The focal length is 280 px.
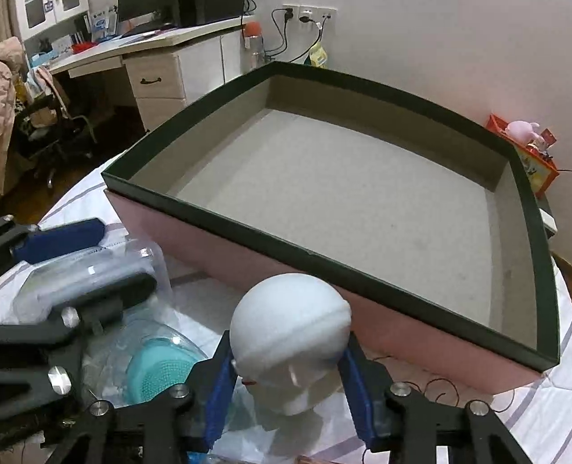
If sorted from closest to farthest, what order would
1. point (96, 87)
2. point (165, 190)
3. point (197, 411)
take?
point (197, 411) → point (165, 190) → point (96, 87)

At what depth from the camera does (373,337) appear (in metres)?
0.12

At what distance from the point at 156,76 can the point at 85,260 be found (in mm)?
1014

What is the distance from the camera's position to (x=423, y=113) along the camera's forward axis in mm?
233

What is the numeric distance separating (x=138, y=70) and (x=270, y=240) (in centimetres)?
109.1

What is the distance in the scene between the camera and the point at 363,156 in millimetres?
238

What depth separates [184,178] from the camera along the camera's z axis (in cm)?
21.2

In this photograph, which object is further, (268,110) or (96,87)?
(96,87)

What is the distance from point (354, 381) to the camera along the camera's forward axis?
0.08 metres

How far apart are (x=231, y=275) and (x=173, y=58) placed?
3.027ft

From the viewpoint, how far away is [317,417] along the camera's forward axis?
110 millimetres

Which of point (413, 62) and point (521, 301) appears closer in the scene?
point (521, 301)

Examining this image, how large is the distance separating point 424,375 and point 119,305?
15.4cm

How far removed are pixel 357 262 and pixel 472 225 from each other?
0.12m

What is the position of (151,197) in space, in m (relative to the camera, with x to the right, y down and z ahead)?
(-0.067, -0.019, 0.128)

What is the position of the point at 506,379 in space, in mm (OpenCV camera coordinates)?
(114, 70, 92)

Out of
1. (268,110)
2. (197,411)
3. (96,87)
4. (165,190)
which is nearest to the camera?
(197,411)

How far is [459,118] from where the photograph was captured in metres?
0.22

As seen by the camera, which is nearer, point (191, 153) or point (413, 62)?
point (191, 153)

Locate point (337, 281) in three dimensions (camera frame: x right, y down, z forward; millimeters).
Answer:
(20, 19, 107)

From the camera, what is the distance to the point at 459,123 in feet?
0.72

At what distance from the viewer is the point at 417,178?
22.5 cm

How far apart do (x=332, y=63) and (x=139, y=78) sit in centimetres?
79.1
